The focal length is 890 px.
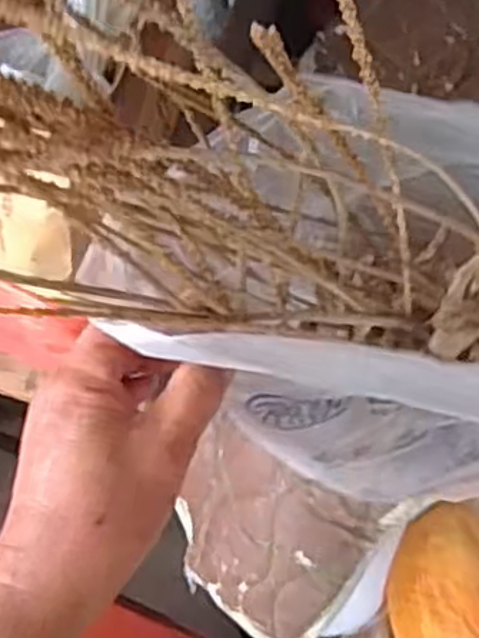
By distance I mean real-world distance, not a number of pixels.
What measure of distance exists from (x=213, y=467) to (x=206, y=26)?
440 mm

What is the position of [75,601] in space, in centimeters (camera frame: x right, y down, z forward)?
(-6.1, 10.2, 34.6)

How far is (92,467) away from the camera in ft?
1.184

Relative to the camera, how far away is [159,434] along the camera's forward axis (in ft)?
1.233

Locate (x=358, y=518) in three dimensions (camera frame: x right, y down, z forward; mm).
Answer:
(106, 175, 833)

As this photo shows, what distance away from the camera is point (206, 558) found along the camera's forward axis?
2.904ft

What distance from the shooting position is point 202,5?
0.888 meters

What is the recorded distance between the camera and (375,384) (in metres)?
0.329

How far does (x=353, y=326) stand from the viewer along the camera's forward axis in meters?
0.443

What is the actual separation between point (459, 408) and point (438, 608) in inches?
25.96

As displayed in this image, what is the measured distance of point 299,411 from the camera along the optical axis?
45.7 cm

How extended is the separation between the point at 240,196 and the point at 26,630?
0.584 ft

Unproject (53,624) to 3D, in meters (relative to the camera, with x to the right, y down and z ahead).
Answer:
(-0.068, 0.109, 0.342)

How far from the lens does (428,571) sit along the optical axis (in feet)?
3.013

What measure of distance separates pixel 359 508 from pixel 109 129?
0.605 metres

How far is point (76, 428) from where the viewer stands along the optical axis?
14.46 inches
